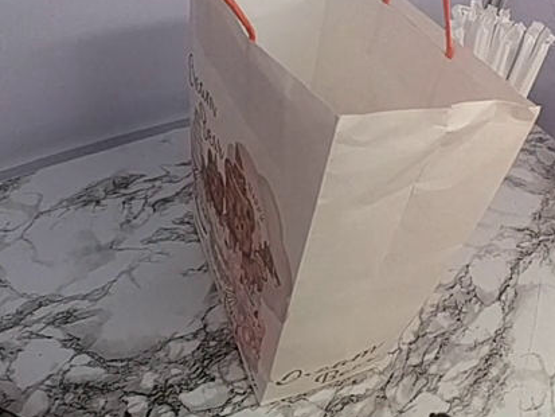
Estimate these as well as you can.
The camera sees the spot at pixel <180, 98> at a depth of 58.8cm.
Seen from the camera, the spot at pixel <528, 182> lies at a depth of 60.5cm.
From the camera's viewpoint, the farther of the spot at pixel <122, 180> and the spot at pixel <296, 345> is the spot at pixel <122, 180>.
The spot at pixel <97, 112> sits 53.0cm from the camera.
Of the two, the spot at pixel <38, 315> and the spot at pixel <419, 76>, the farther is the spot at pixel <38, 315>.
